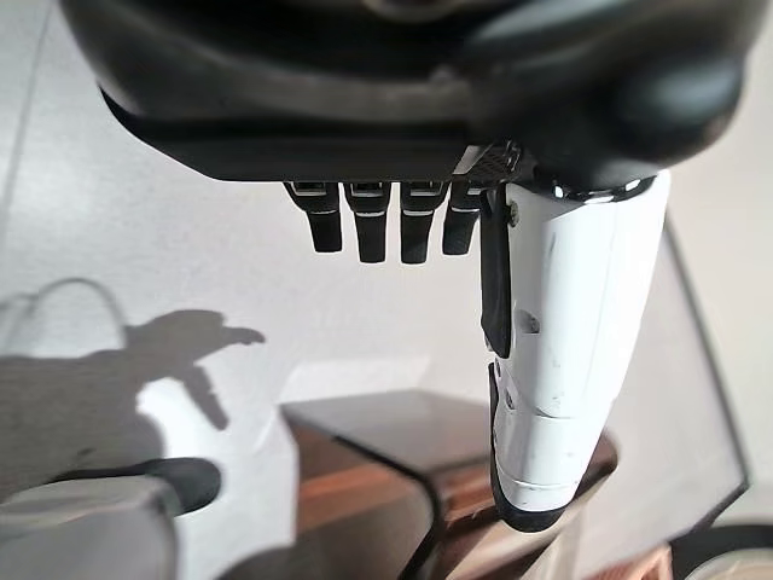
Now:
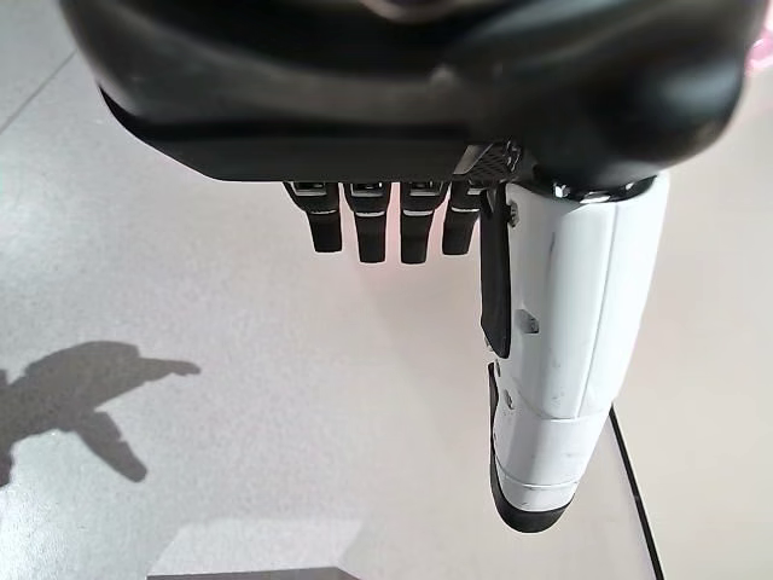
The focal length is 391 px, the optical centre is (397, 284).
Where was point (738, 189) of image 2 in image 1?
out of view
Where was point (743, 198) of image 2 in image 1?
out of view
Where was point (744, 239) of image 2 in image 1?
out of view
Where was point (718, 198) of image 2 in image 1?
out of view
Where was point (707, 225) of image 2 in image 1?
out of view
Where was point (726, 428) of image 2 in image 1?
out of view
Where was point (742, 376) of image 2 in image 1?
out of view
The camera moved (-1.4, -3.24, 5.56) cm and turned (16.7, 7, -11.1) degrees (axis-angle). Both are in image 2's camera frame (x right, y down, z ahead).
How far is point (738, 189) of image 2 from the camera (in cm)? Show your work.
Match in image 1: out of view, so can't triangulate
Depth ≈ 119.9 cm
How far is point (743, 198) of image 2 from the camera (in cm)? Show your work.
Match in image 1: out of view, so can't triangulate
Depth ≈ 119.4 cm
